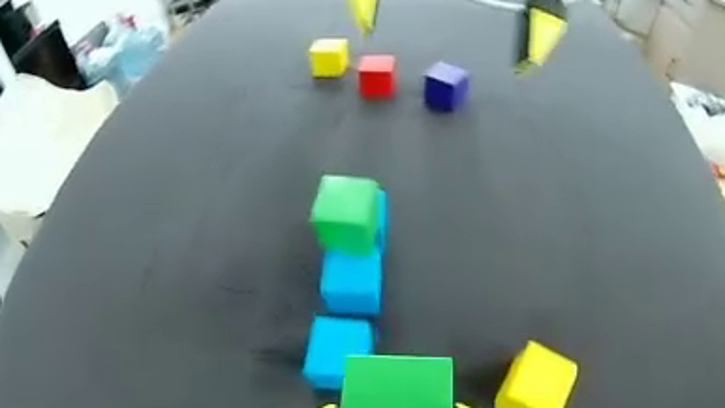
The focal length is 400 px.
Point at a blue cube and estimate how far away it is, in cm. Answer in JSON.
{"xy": [335, 337], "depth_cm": 19.4}
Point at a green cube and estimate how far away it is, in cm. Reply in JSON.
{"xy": [399, 397], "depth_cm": 10.4}
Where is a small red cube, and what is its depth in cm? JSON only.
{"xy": [378, 68], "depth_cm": 32.7}
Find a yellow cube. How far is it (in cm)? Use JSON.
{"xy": [539, 378], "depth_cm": 18.0}
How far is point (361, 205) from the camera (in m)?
0.202
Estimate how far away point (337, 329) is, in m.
0.197
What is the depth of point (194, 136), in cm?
33.0
